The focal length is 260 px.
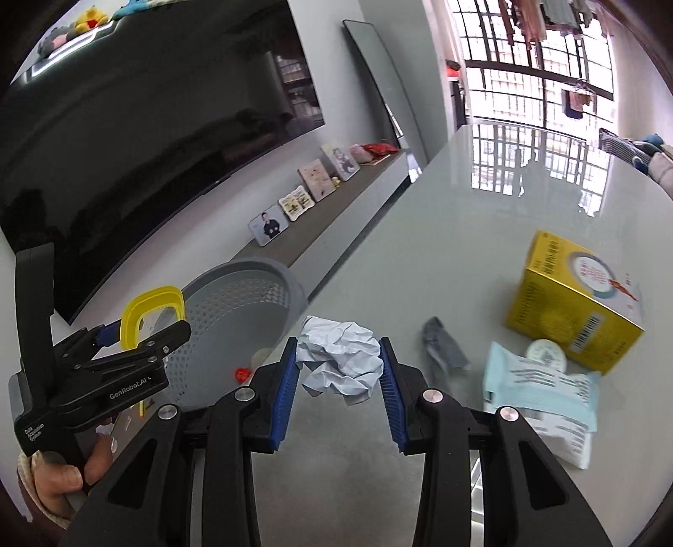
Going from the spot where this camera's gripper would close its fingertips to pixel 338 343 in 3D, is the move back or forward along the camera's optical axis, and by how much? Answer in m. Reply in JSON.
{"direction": "back", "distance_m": 0.023}

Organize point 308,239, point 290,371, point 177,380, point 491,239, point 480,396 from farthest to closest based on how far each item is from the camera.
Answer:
point 308,239 > point 177,380 > point 491,239 > point 480,396 > point 290,371

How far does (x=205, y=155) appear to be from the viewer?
2.443 feet

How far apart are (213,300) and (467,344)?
40.8 cm

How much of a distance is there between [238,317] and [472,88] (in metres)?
3.871

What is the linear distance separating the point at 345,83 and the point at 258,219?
3.870 ft

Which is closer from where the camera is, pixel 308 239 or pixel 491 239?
pixel 491 239

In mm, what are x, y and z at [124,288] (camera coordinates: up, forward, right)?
(-6, 684, -748)

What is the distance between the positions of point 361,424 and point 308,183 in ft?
3.928

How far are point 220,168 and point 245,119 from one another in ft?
0.767

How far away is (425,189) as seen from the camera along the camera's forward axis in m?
0.390

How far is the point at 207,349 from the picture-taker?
17.22 inches

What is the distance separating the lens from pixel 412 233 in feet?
1.031

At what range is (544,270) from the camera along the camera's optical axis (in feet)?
0.464

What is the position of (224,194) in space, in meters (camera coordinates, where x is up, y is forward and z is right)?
(0.379, 0.943, -0.463)

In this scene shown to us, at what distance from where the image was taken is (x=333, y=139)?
138.7 centimetres

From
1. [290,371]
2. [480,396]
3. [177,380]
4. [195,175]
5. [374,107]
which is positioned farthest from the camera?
[374,107]

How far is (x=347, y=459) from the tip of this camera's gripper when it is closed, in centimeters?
8.8

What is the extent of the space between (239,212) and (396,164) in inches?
41.64

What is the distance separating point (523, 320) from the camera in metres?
0.168

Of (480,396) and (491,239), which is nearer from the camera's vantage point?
(480,396)

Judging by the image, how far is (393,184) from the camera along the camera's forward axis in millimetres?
1558

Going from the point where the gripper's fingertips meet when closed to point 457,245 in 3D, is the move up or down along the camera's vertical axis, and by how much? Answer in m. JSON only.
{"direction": "up", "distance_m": 0.086}

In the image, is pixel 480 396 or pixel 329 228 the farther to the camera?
pixel 329 228

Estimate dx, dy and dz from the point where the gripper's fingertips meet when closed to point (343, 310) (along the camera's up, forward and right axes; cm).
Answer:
(1.3, 12.3, 0.5)

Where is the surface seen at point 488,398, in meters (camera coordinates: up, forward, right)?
(-0.069, 0.129, 0.093)

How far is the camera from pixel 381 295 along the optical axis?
0.255 meters
